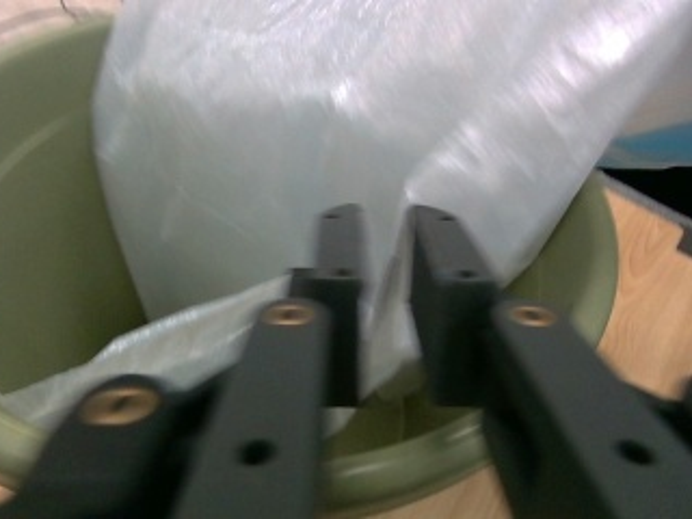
> depth from camera for the surface at (x=604, y=273)
(Unit: mm) No need to be exact. Digits only.
142
> What's the as-the-crow-flies distance from the surface at (x=42, y=158) to the surface at (x=167, y=87), in mm? No need to be exact. Digits only.
62
> The surface at (x=167, y=87) is how far from the camera, in mm? No need to be exact. Digits only.
164
